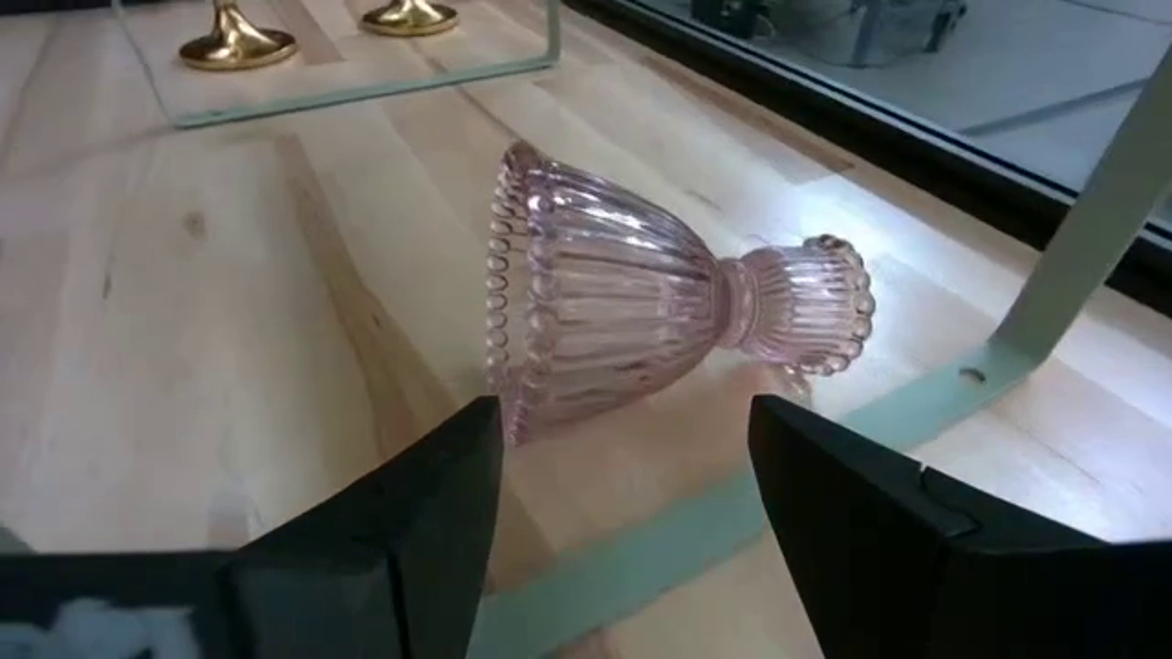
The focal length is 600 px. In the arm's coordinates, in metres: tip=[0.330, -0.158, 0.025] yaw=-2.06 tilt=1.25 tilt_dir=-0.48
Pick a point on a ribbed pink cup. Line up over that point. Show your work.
Ribbed pink cup: pixel (616, 299)
Where the gripper would land: (632, 536)
Offset right in the image ≈ -0.004 m
Offset up in the image ≈ 0.029 m
Image right, in the arm's axes = (cos(yaw), sin(yaw)) = (cos(-2.06), sin(-2.06)) = (-0.470, -0.883)
Image up, in the arm's axes = (-sin(yaw), cos(yaw)) = (0.883, -0.470)
Move = offset right × image right + offset up × image up = -0.004 × (-0.470, -0.883) + 0.029 × (0.883, -0.470) = (0.027, -0.010) m
New position = tip + move = (0.330, -0.158) + (0.027, -0.010) = (0.357, -0.168) m
Distance to move = √(0.027² + (-0.010)²) = 0.029 m
Already lined up (within 0.02 m)? 0.029 ≥ 0.02, so no
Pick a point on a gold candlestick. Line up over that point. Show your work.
Gold candlestick: pixel (242, 46)
Where the gripper would land: (632, 536)
Offset right in the image ≈ -0.220 m
Offset up in the image ≈ 0.310 m
Image right, in the arm's axes = (cos(yaw), sin(yaw)) = (cos(-2.06), sin(-2.06)) = (-0.470, -0.883)
Image up, in the arm's axes = (-sin(yaw), cos(yaw)) = (0.883, -0.470)
Move = offset right × image right + offset up × image up = -0.220 × (-0.470, -0.883) + 0.310 × (0.883, -0.470) = (0.377, 0.049) m
New position = tip + move = (0.330, -0.158) + (0.377, 0.049) = (0.707, -0.109) m
Distance to move = √(0.377² + 0.049²) = 0.380 m
Already lined up (within 0.02 m)? 0.380 ≥ 0.02, so no
